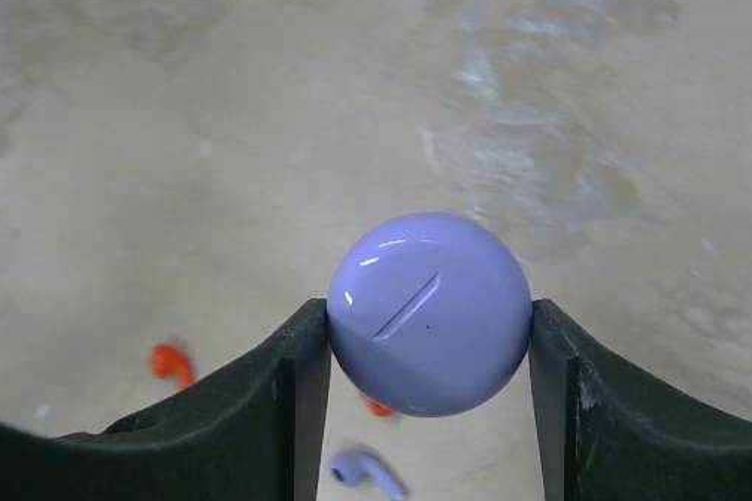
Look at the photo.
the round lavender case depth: 13.2 cm
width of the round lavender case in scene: 4.6 cm
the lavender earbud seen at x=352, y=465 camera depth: 23.8 cm
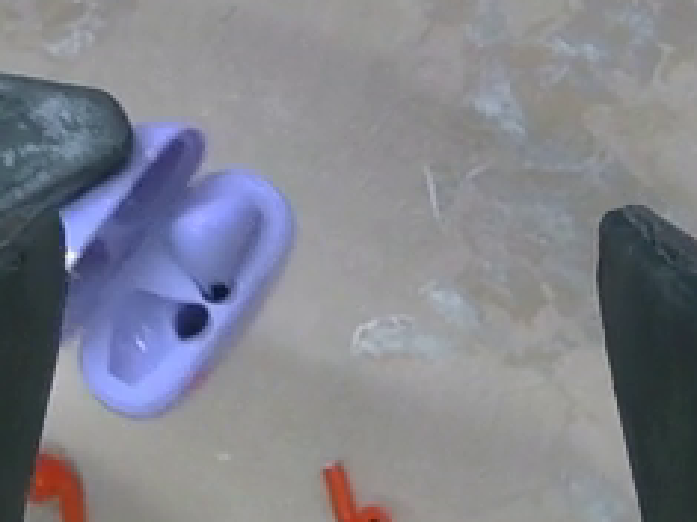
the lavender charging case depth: 20.9 cm
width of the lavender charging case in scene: 4.3 cm
